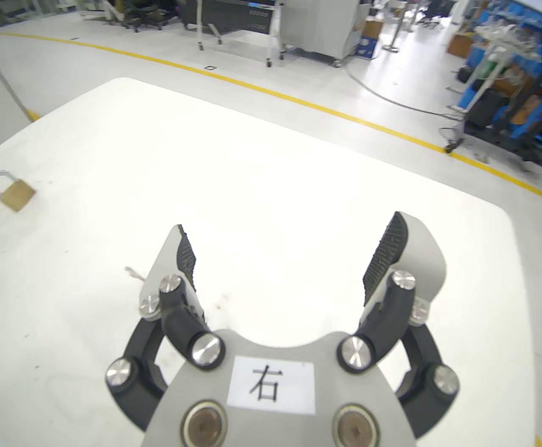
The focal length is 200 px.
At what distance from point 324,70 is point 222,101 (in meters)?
1.475

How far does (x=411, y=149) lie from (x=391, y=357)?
188.6 centimetres

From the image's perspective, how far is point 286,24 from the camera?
258.9 centimetres

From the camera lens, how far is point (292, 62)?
2630 mm

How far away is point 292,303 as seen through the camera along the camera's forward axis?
9.45 inches

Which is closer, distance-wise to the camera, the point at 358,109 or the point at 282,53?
the point at 358,109

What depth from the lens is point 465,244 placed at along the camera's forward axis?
303 millimetres

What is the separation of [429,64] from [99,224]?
178.99 inches

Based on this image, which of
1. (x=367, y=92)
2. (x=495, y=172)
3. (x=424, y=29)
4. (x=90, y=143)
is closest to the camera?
(x=90, y=143)

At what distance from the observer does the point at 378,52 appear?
10.327ft

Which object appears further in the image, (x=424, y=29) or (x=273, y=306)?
(x=424, y=29)

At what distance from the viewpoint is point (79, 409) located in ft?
0.544

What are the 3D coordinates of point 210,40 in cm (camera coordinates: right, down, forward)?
(-99.0, -257.6, 293.9)

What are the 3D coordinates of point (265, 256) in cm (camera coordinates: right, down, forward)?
(-1.3, 6.1, 27.2)

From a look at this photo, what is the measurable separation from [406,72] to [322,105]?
176.6cm

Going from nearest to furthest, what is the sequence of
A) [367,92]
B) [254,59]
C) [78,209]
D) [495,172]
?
[78,209] → [495,172] → [367,92] → [254,59]

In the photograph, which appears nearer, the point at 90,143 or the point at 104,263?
the point at 104,263

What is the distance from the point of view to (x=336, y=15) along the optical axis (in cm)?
233.1

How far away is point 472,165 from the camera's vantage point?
159.6cm

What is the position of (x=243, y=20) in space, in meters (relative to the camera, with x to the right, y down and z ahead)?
(-0.399, -2.335, 2.371)

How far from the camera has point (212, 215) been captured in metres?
0.303

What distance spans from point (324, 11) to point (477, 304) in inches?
130.19

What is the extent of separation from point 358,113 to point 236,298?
2.194 m
